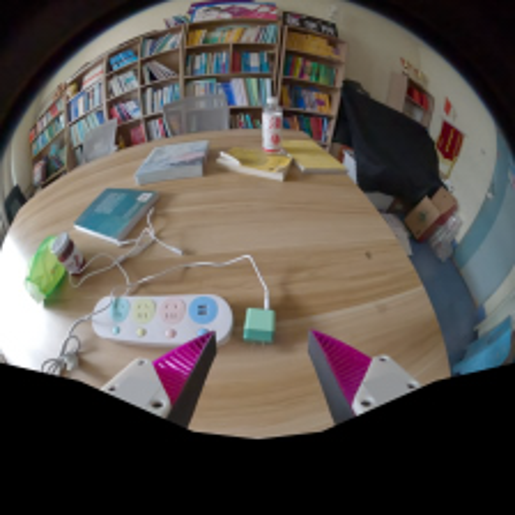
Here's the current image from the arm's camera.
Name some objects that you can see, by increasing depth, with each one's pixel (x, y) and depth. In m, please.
1. green charger: [260, 323]; 0.256 m
2. teal book: [113, 214]; 0.397 m
3. white plastic bottle: [272, 113]; 0.507 m
4. thick gray book: [187, 159]; 0.517 m
5. yellow book: [237, 159]; 0.553 m
6. yellow book: [309, 157]; 0.622 m
7. gray chair: [212, 111]; 1.157 m

